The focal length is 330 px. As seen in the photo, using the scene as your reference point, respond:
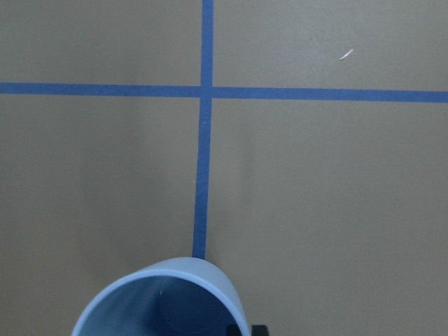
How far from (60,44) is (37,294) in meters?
0.207

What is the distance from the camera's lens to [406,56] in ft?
0.920

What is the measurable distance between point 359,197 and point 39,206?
255mm

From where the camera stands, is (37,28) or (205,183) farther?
(37,28)

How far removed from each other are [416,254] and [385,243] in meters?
0.025

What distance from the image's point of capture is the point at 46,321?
0.244 meters

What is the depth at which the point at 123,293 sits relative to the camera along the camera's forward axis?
183mm

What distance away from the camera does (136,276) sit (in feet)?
0.512

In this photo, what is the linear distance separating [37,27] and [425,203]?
360 millimetres

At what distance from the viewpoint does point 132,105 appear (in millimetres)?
273

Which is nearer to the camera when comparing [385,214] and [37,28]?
[385,214]

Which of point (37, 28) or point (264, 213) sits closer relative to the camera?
point (264, 213)

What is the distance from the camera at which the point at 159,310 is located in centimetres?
24.3

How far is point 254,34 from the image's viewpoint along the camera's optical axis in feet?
0.932

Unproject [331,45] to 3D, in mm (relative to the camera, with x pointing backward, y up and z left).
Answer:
(-282, 108, -93)

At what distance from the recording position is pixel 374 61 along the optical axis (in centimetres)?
28.0

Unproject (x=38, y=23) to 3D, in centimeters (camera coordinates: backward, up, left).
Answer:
(-28.6, 12.9, 16.3)

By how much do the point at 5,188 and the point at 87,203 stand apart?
0.223 ft

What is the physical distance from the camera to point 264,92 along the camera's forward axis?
0.904 ft

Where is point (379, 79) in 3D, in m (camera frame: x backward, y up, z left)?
(-0.277, 0.076, -0.132)
